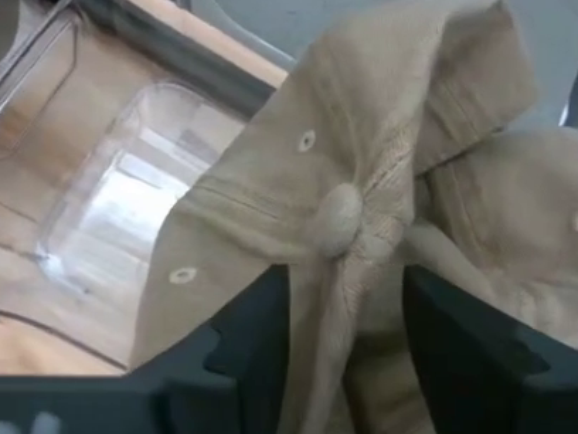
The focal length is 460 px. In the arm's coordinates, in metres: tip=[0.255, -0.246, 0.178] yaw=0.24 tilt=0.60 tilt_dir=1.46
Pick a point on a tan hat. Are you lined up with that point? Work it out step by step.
Tan hat: pixel (517, 240)
Going straight down, the gripper lands at: (250, 287)
Error right in the image ~ 0.071 m
Error up in the image ~ 0.014 m
Image right, in the arm's axes = (cos(yaw), sin(yaw)) = (cos(0.24), sin(0.24)) = (0.971, 0.238)
Image up, in the arm's axes = (-sin(yaw), cos(yaw)) = (-0.238, 0.971)
Move = error right * image right + error up * image up = 0.071 * (0.971, 0.238) + 0.014 * (-0.238, 0.971) = (0.066, 0.030) m
Target = tip + move = (0.255, -0.246) + (0.066, 0.030) = (0.321, -0.216) m
Length of the move = sqrt(0.066**2 + 0.030**2) = 0.072 m
Lined up (within 0.02 m)? 0.072 >= 0.02, so no
